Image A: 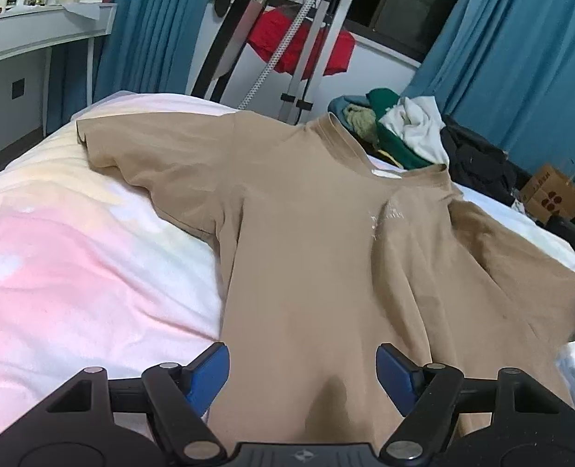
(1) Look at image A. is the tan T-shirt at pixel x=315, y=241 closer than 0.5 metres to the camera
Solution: Yes.
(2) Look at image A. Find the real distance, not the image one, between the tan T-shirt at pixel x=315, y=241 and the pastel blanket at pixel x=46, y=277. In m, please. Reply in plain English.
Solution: As the crow flies, the tan T-shirt at pixel x=315, y=241 to the pastel blanket at pixel x=46, y=277 is 0.211 metres.
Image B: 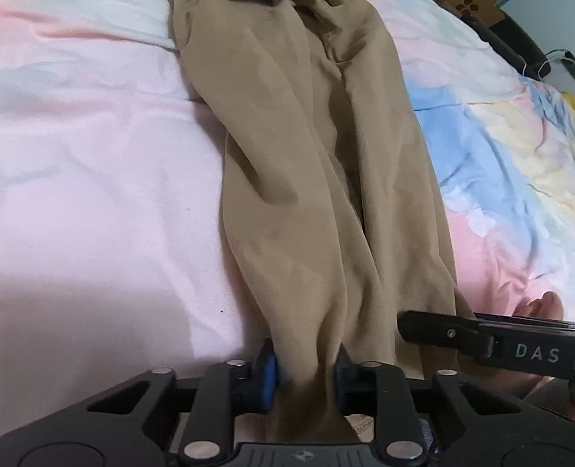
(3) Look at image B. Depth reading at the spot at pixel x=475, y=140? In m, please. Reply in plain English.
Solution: The camera depth at the spot at pixel x=475, y=140 is 0.439 metres.
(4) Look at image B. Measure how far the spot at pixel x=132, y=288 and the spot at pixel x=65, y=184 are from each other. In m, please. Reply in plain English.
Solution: The 3D distance between the spot at pixel x=132, y=288 and the spot at pixel x=65, y=184 comes to 0.074 metres.
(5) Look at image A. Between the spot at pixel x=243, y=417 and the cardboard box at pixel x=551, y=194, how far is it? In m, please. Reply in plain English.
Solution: The estimated distance from the spot at pixel x=243, y=417 to the cardboard box at pixel x=551, y=194 is 1.909 metres.
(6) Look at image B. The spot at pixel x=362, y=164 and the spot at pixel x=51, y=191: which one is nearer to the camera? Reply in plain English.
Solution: In the comparison between the spot at pixel x=362, y=164 and the spot at pixel x=51, y=191, the closer to the camera is the spot at pixel x=51, y=191.
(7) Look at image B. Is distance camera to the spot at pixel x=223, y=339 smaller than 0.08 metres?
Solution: No.
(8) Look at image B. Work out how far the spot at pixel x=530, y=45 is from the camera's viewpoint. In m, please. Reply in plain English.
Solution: The spot at pixel x=530, y=45 sits 1.314 metres from the camera.
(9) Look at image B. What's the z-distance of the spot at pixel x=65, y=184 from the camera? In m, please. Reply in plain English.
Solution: From where the picture was taken, the spot at pixel x=65, y=184 is about 0.165 metres away.
